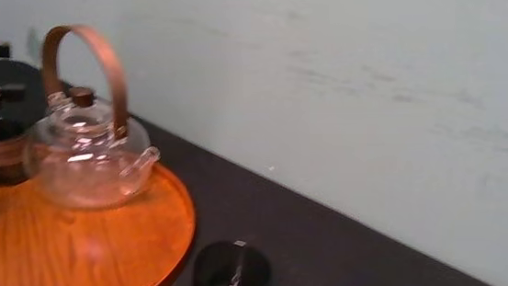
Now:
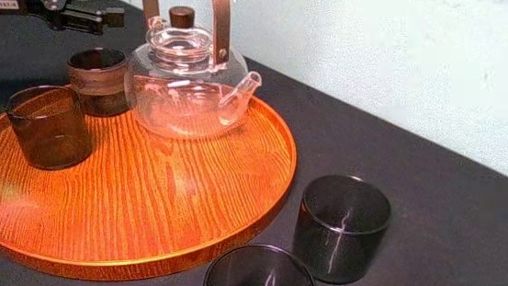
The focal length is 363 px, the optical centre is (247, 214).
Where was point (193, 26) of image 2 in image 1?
[93, 105]
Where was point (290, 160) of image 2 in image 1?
[190, 224]
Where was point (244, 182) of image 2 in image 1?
[146, 249]
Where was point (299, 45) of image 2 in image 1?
[198, 115]
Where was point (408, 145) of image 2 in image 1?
[295, 205]
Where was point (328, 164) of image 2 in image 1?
[225, 226]
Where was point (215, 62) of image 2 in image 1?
[115, 138]
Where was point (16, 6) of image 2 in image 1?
out of view
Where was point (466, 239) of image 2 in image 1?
out of view
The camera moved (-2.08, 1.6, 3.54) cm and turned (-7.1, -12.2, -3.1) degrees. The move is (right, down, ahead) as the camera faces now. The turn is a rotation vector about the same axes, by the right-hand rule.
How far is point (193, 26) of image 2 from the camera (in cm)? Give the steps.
In image 1: (93, 105)
Lens distortion: small
Without the rotation = (93, 105) rotated by (7.1, 12.2, 3.1) degrees = (180, 56)
Parallax in y = 56 - 26 = 30 px
Pixels from centre = 56 - 214 = -158 px
Depth = (focal length · move down - pixels from centre · move ahead) / parallax = (363 · 1.6 - (-158) · 3.54) / 30 = (580.8 - (-559.32)) / 30 = 1140.12 / 30 = 38.0 cm
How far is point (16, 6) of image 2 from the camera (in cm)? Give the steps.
In image 1: out of view, so can't triangulate
Depth by eye ≈ 36.5 cm
